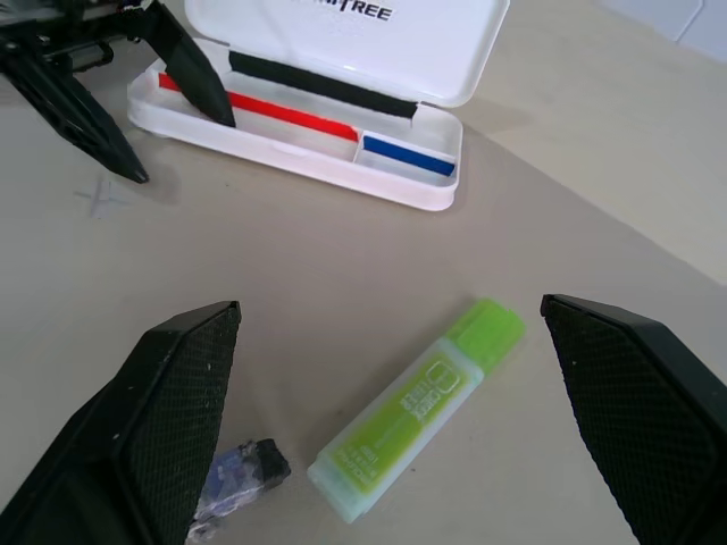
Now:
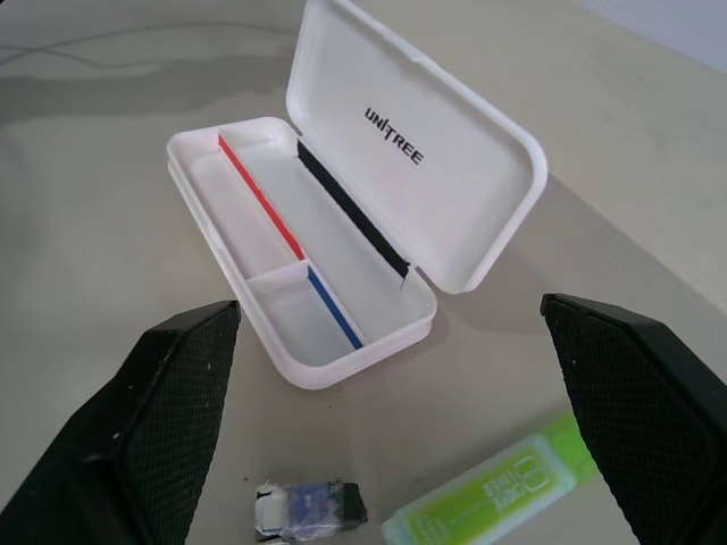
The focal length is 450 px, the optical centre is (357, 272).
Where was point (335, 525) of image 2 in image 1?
[256, 487]
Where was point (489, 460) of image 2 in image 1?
[401, 375]
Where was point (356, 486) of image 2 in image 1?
[271, 441]
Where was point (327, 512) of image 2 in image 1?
[245, 477]
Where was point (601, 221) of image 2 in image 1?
[464, 123]
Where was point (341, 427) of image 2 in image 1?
[243, 385]
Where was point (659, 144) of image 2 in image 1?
[502, 42]
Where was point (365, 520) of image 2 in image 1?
[288, 472]
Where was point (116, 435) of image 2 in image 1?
on the gripper
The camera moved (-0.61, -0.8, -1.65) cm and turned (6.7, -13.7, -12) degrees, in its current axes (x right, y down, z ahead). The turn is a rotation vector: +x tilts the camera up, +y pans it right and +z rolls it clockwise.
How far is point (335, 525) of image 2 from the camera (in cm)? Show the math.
Same point in image 1: (256, 487)
Lens distortion: small
Corrected for the turn = (256, 487) rotated by (-6.7, 13.7, 12) degrees = (313, 530)
Disparity in x = 313 - 335 = -22 px
Pixels from centre = 313 - 357 = -44 px
Depth = (focal length × move right - pixels from centre × move ahead) / disparity = (450 × (-0.61) - (-44) × (-1.65)) / (-22) = (-274.5 - 72.6) / (-22) = -347.1 / (-22) = 15.8 cm
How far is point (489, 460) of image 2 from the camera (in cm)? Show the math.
Same point in image 1: (401, 375)
Lens distortion: small
Corrected for the turn = (401, 375) rotated by (-6.7, 13.7, 12) degrees = (487, 458)
Disparity in x = 487 - 489 = -2 px, too small to triangulate
Depth ≈ 17.8 cm
